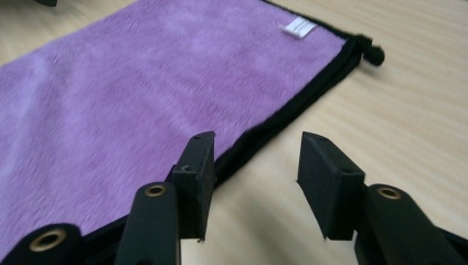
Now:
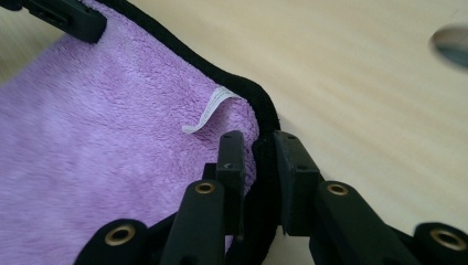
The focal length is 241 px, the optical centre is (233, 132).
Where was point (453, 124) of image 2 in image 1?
[447, 25]
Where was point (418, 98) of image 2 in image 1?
[424, 13]
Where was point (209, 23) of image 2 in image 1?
out of view
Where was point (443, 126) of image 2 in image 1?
[441, 26]
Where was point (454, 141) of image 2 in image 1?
[448, 33]
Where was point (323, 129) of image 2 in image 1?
[360, 28]
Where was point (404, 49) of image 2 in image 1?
out of view
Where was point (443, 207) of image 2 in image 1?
[440, 62]
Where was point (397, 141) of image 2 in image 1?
[410, 34]
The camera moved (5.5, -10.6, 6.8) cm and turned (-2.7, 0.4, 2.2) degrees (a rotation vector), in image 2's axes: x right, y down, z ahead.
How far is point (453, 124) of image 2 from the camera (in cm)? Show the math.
Same point in image 1: (447, 25)
Lens distortion: small
Without the rotation = (447, 25) rotated by (2.7, -0.4, -2.2) degrees = (444, 3)
Shift in y = 3 - 124 = -121 px
Pixels from centre = 3 - 132 = -129 px
Depth = (focal length * move down - pixels from centre * move ahead) / shift = (241 * (-10.6) - (-129) * 6.8) / (-121) = (-2554.6 - (-877.2)) / (-121) = -1677.4 / (-121) = 13.9 cm
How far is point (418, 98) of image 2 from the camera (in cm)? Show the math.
Same point in image 1: (424, 13)
Lens distortion: small
Without the rotation = (424, 13) rotated by (2.7, -0.4, -2.2) degrees = (421, -8)
Shift in y = -8 - 98 = -106 px
Pixels from centre = -8 - 132 = -140 px
Depth = (focal length * move down - pixels from centre * move ahead) / shift = (241 * (-10.6) - (-140) * 6.8) / (-106) = (-2554.6 - (-952)) / (-106) = -1602.6 / (-106) = 15.1 cm
